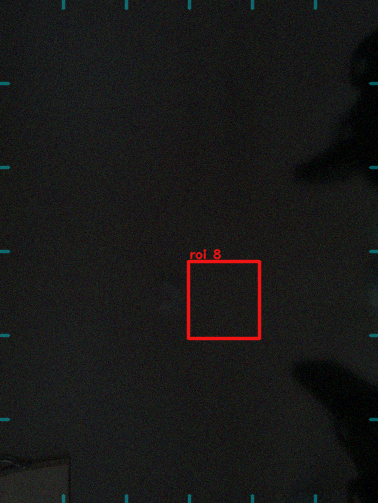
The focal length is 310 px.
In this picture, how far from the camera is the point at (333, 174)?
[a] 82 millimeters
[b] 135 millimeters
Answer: [b] 135 millimeters
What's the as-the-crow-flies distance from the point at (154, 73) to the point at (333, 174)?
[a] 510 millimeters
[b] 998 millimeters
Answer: [a] 510 millimeters
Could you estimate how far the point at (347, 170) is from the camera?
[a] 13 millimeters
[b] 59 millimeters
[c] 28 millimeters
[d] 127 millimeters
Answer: [d] 127 millimeters
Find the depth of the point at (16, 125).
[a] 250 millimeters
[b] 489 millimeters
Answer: [b] 489 millimeters
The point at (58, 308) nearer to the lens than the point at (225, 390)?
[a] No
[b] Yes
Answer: [b] Yes
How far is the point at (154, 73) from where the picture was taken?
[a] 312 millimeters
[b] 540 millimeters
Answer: [b] 540 millimeters
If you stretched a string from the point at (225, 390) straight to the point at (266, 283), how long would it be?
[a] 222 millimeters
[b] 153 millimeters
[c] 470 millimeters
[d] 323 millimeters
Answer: [a] 222 millimeters
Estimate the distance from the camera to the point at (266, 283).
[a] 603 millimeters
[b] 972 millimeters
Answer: [a] 603 millimeters
